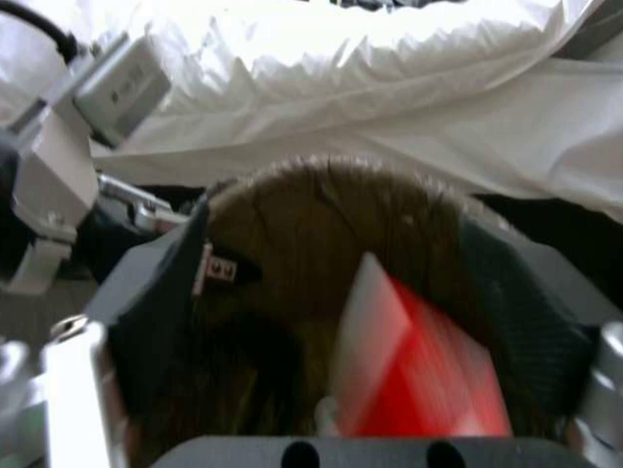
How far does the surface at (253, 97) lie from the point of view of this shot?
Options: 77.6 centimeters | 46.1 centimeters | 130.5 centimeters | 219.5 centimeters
46.1 centimeters
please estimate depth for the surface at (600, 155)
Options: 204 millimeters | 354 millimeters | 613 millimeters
613 millimeters
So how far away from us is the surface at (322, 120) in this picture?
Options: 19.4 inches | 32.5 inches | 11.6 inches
19.4 inches
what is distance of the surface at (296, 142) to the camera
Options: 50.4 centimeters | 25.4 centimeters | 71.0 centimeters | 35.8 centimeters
50.4 centimeters
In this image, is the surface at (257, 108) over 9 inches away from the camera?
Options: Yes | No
Yes
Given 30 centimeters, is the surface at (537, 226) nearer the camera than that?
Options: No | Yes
No
